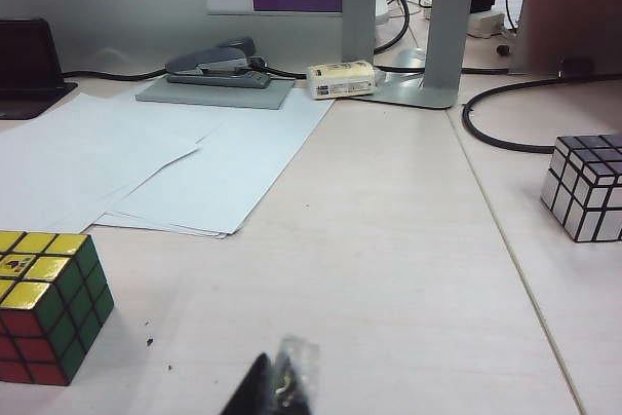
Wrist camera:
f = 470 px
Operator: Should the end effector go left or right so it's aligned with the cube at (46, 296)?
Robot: left
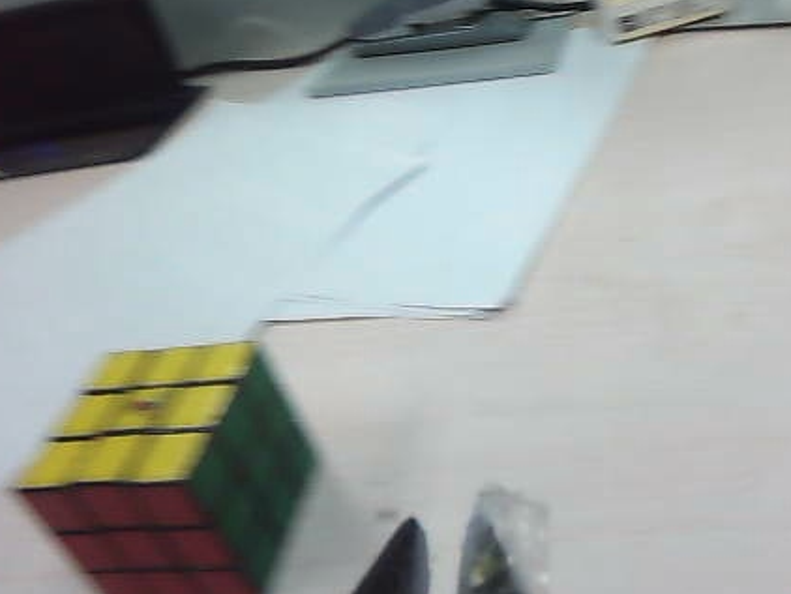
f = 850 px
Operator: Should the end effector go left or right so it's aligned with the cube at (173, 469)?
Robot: left
